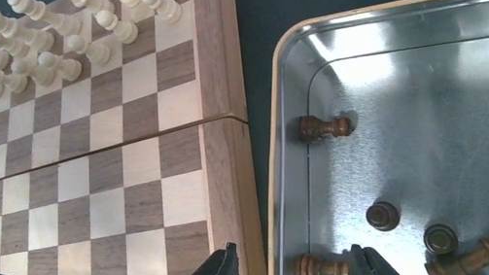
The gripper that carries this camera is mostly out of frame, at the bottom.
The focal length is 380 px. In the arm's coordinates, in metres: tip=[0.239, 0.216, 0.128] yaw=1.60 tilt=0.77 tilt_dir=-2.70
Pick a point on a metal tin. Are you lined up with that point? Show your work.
Metal tin: at (465, 87)
Where the gripper would land if it went straight down: (374, 248)
Gap right in the image ≈ 0.052 m
Gap up in the image ≈ 0.082 m
Image right, in the arm's axes = (cos(yaw), sin(yaw)) = (cos(1.60), sin(1.60)) = (-0.029, 1.000)
Image up, in the arm's axes = (-sin(yaw), cos(yaw)) = (-1.000, -0.029)
Move = gap right × image right + gap up × image up = 0.052 × (-0.029, 1.000) + 0.082 × (-1.000, -0.029) = (-0.084, 0.050) m
New position = tip + move = (0.239, 0.216) + (-0.084, 0.050) = (0.155, 0.266) m
Length of the move = √((-0.084)² + 0.050²) = 0.098 m
Lined up (within 0.02 m)? 0.098 ≥ 0.02, so no
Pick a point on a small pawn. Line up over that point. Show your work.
Small pawn: at (125, 31)
Where the gripper would land if it went straight down: (374, 248)
Gap right in the image ≈ -0.156 m
Gap up in the image ≈ 0.143 m
Image right, in the arm's axes = (cos(yaw), sin(yaw)) = (cos(1.60), sin(1.60)) = (-0.029, 1.000)
Image up, in the arm's axes = (-sin(yaw), cos(yaw)) = (-1.000, -0.029)
Move = gap right × image right + gap up × image up = -0.156 × (-0.029, 1.000) + 0.143 × (-1.000, -0.029) = (-0.138, -0.160) m
New position = tip + move = (0.239, 0.216) + (-0.138, -0.160) = (0.101, 0.056) m
Length of the move = √((-0.138)² + (-0.160)²) = 0.211 m
Lined up before moving (within 0.02 m)? 0.211 ≥ 0.02, so no
